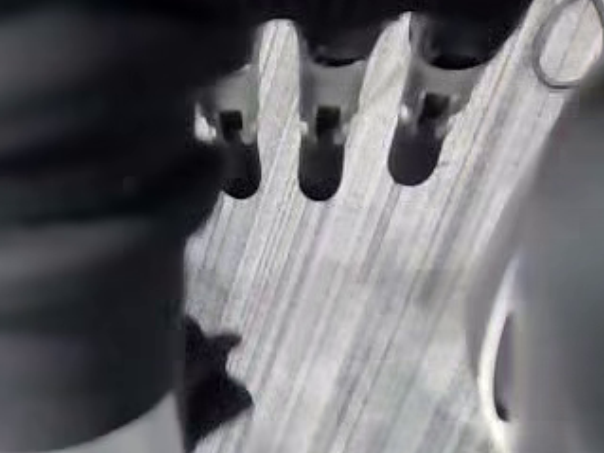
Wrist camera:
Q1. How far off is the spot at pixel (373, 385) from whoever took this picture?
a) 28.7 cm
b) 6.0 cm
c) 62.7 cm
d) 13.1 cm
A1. c

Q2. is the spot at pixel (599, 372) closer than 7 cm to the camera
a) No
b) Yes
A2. a

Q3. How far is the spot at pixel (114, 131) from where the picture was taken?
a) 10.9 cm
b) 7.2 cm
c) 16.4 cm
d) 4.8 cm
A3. d

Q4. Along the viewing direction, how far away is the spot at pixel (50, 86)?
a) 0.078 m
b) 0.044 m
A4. b

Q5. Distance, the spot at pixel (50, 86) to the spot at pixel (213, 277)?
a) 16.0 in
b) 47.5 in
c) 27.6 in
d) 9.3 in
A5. c

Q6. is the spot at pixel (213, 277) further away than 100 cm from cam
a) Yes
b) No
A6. b

